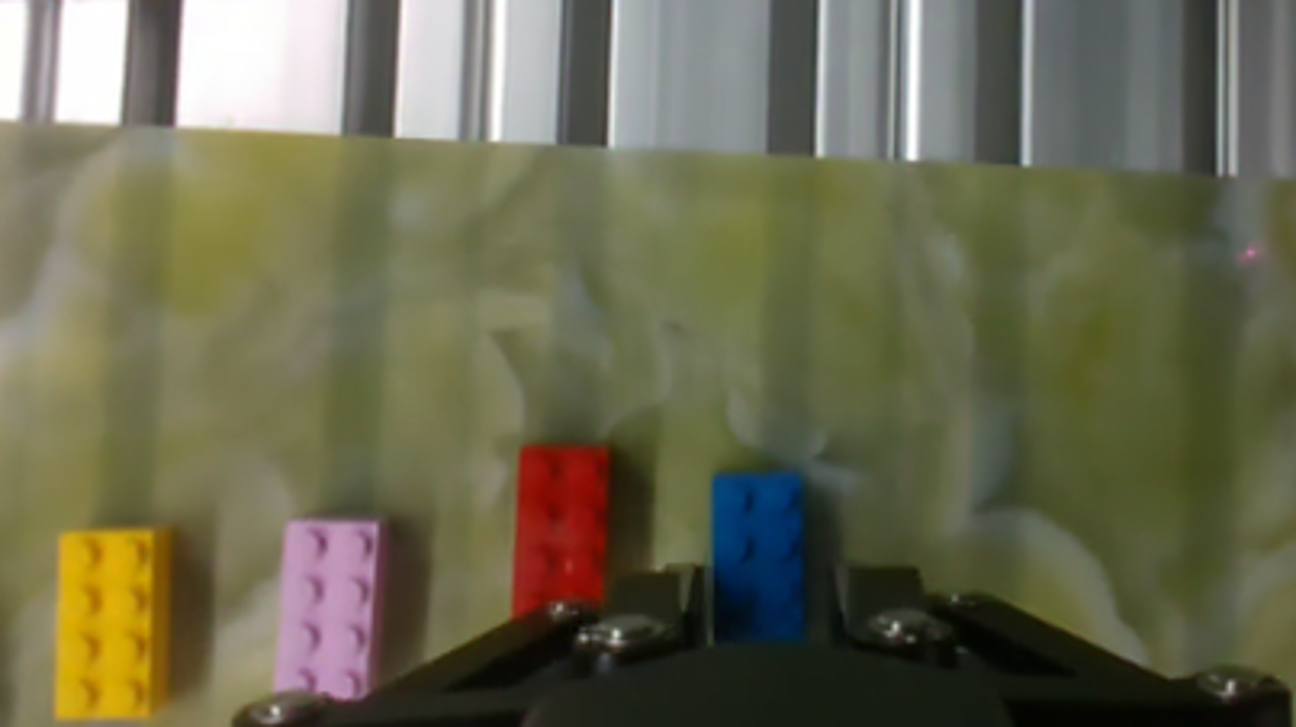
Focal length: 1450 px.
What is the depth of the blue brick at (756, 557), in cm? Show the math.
Real size ~ 1.5 cm
Endpoints: (716, 558), (803, 556)
Apparent size = sqrt((803 - 716)**2 + (558 - 556)**2) = 87 px
Depth = focal length * real size / apparent size = 1450 * 1.5 / 87 = 25.0 cm
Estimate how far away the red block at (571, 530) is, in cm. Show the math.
Real size ~ 1.6 cm
Endpoints: (516, 528), (605, 532)
Apparent size = sqrt((605 - 516)**2 + (532 - 528)**2) = 89 px
Depth = focal length * real size / apparent size = 1450 * 1.6 / 89 = 26.1 cm
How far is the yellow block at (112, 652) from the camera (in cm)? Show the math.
Real size ~ 3.2 cm
Endpoints: (111, 720), (116, 533)
Apparent size = sqrt((116 - 111)**2 + (720 - 533)**2) = 187 px
Depth = focal length * real size / apparent size = 1450 * 3.2 / 187 = 24.8 cm
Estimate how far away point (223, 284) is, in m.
0.27
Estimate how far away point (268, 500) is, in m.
0.27
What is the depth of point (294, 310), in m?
0.27
